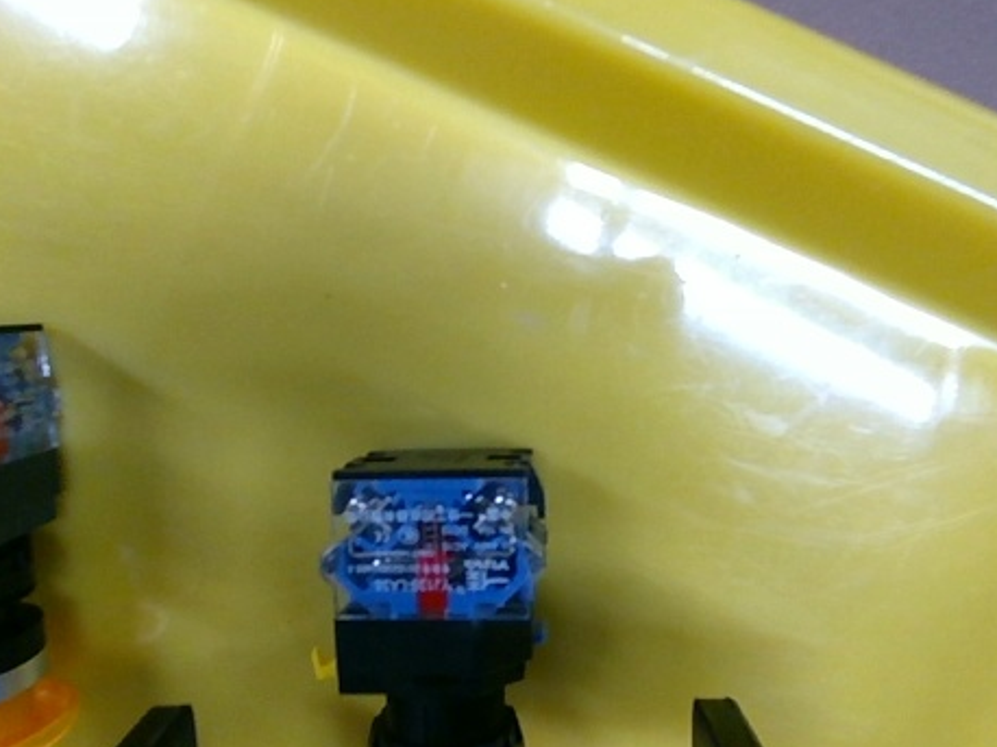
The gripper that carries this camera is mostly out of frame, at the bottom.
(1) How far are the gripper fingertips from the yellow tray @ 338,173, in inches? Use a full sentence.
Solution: The yellow tray @ 338,173 lies roughly 4.2 inches from the fingertips.
